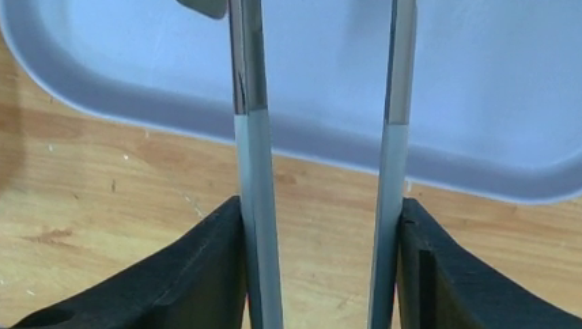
How far off is point x=94, y=127 from whoever took this picture?
(1) 48 cm (2) 23 cm
2
By what amount is point x=53, y=244 deeper than point x=361, y=102?
(1) 10 cm (2) 6 cm (3) 28 cm (4) 17 cm
2
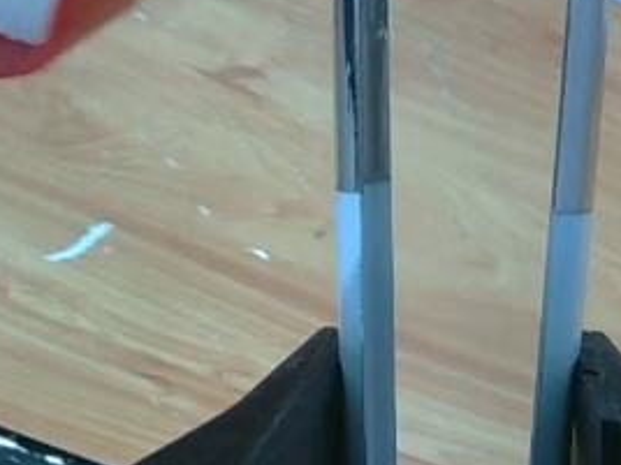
How far off is point x=119, y=440 from whoever took this picture?
(1) 46 cm (2) 24 cm
1
By what amount is point x=77, y=204 deeper than point x=538, y=31?
(1) 5 cm (2) 8 cm (3) 15 cm
2
